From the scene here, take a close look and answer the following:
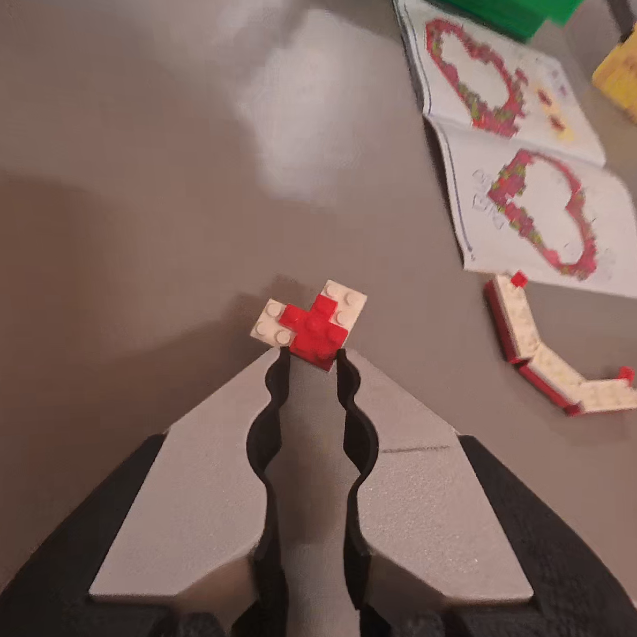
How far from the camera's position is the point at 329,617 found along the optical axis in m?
0.14

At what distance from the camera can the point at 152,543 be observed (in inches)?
2.59

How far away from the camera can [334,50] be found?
0.31 meters

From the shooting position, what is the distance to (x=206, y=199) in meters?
0.21

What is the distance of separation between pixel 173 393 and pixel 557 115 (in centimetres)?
38.1

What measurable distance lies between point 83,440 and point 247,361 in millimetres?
66

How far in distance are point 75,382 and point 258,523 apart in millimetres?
109

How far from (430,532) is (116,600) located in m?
0.05

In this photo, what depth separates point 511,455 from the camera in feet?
0.66

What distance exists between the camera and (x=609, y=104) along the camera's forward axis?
0.44 m

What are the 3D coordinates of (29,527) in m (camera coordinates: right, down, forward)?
(-0.088, 0.065, 0.121)

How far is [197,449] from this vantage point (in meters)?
0.09

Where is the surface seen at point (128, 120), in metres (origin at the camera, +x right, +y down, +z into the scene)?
(-0.089, -0.087, 0.219)

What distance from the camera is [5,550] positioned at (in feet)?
0.38

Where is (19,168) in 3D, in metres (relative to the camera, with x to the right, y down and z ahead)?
(-0.120, -0.056, 0.185)

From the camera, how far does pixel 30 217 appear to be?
0.18 m
